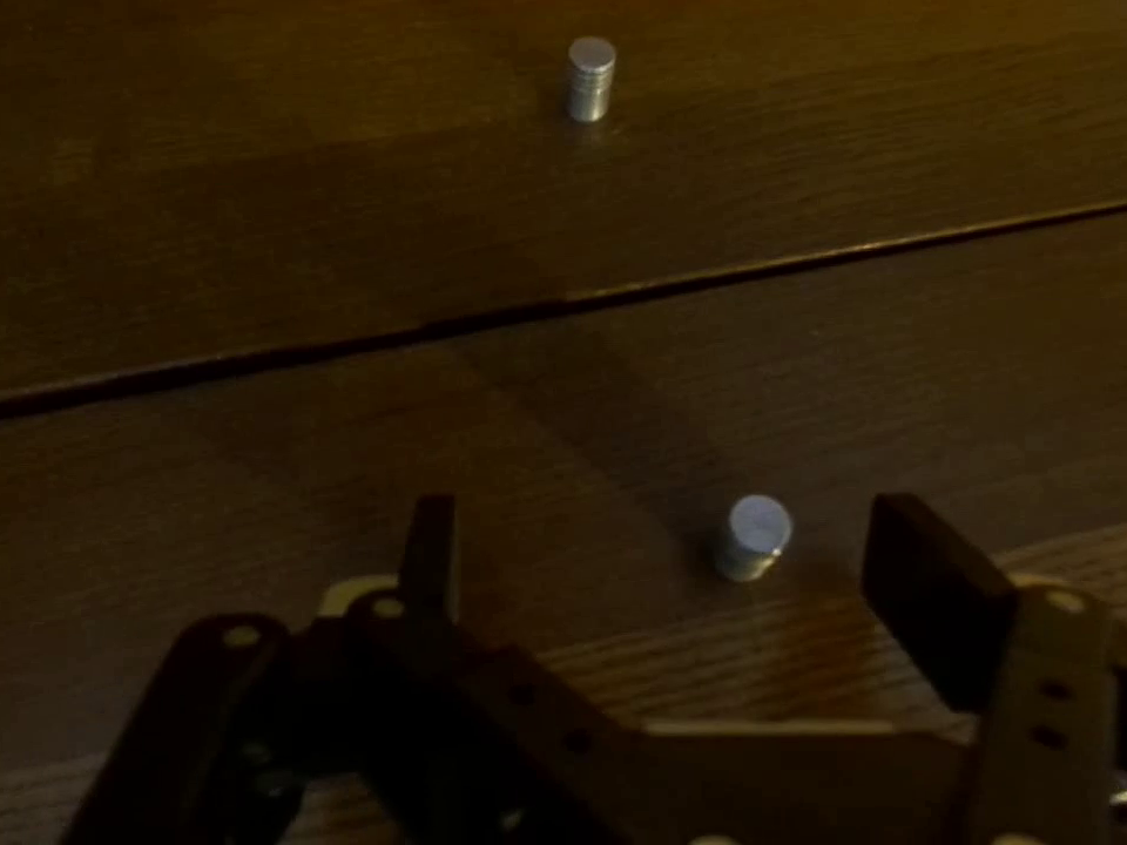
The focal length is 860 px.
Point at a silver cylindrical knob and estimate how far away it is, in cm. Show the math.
Pixel: (757, 529)
Edges: (724, 525), (781, 553)
Apparent span = sqrt((781 - 724)^2 + (553 - 525)^2) = 64 px
Actual span ≈ 1.1 cm
Depth = focal length * actual span / apparent span = 860 * 1.1 / 64 = 14.8 cm
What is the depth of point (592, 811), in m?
0.074
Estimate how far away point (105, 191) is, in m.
0.203
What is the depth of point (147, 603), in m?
0.161
